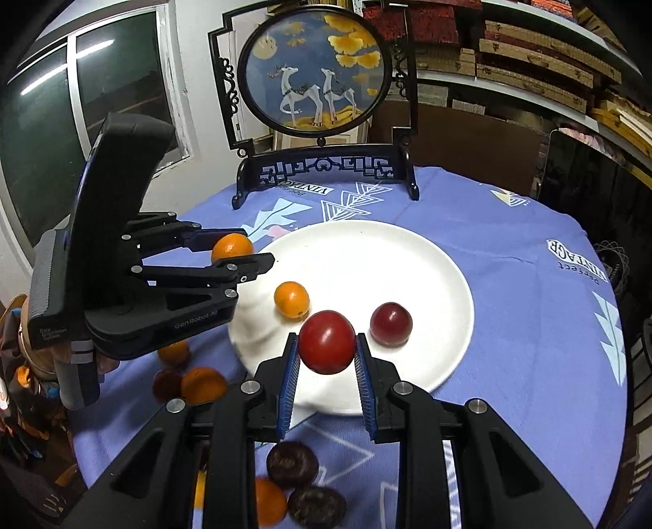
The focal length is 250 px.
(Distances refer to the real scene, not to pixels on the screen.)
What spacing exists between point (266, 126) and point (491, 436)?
68.12 inches

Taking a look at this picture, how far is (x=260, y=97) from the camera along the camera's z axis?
1.315 ft

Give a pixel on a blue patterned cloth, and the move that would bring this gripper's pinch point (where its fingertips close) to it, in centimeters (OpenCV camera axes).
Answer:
(509, 293), offset (23.0, -1.6, 12.8)

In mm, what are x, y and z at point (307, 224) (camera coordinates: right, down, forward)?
(-35, -89, 412)

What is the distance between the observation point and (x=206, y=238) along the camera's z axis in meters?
0.179

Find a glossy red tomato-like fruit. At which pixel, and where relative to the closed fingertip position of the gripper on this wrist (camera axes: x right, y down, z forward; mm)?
(326, 341), offset (-2, -9, -24)

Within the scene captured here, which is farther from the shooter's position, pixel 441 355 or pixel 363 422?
pixel 441 355

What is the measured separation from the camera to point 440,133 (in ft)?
3.018

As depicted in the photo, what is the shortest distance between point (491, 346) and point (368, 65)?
497 millimetres

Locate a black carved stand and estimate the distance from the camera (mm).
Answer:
(312,73), 365 mm

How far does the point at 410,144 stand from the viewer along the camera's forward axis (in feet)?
3.404

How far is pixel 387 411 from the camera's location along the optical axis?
6.7 centimetres

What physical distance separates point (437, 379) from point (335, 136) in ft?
4.314

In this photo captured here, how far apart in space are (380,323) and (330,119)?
1.369 feet

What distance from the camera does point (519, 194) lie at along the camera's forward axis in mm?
825

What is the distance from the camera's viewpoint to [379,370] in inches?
3.43

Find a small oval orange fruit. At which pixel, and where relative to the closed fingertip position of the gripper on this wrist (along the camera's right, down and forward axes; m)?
[291, 299], offset (-0.036, -0.015, 0.112)

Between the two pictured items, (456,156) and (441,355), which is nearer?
(441,355)

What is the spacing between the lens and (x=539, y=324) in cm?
21.6

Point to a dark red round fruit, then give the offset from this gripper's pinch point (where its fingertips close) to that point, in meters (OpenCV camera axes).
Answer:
(390, 324), offset (0.053, 0.004, 0.082)

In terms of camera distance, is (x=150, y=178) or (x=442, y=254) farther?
(x=442, y=254)

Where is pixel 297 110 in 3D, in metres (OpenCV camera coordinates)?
(-0.061, -0.336, 0.420)
